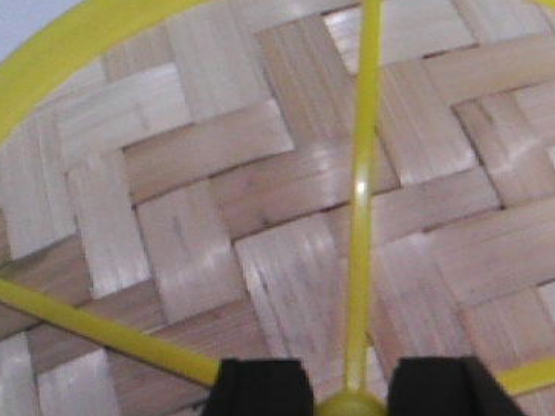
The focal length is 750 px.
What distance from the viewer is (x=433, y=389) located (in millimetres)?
103

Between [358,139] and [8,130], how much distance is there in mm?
74

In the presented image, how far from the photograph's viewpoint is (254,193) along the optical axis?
147 millimetres

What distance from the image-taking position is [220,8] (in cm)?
16.8

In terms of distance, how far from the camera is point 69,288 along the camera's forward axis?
5.78 inches

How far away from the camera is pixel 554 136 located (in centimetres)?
15.0

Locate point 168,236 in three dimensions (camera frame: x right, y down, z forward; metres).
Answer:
(-0.021, 0.005, 0.147)

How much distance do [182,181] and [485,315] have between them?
0.210ft

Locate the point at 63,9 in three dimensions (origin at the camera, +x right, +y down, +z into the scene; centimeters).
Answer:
(-8.4, -7.8, 30.8)

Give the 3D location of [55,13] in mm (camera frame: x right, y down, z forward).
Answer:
(-87, -77, 308)

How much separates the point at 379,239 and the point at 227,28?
0.059m

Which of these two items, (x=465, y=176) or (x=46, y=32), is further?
(x=46, y=32)

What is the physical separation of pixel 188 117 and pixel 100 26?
0.031 m

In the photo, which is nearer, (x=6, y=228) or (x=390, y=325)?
(x=390, y=325)

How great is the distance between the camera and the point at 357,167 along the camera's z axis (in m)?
0.146

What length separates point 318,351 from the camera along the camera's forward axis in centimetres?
13.4

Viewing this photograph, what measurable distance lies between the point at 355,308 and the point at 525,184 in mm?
43

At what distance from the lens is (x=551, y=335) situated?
5.20 inches

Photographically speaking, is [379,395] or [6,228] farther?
[6,228]

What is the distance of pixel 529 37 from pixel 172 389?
0.104 m

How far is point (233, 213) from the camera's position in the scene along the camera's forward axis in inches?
5.76
